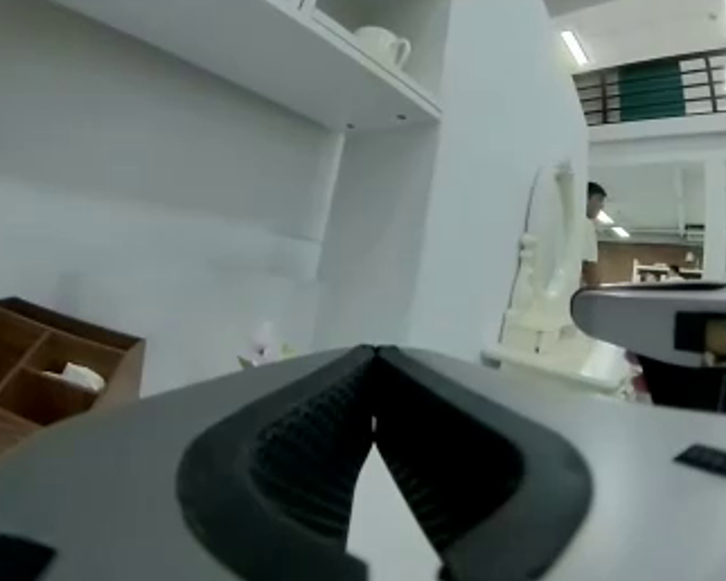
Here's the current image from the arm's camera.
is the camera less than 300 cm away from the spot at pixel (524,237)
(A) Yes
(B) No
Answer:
A
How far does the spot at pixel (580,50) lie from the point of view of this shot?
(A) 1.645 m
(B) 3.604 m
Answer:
B
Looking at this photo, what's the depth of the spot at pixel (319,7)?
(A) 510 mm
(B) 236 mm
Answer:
A
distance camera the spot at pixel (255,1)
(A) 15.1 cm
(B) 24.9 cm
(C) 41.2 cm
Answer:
B
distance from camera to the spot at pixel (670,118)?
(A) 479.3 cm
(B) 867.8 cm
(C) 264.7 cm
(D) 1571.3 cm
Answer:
C
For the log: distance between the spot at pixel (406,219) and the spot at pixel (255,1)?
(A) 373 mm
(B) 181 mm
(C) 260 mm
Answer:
A
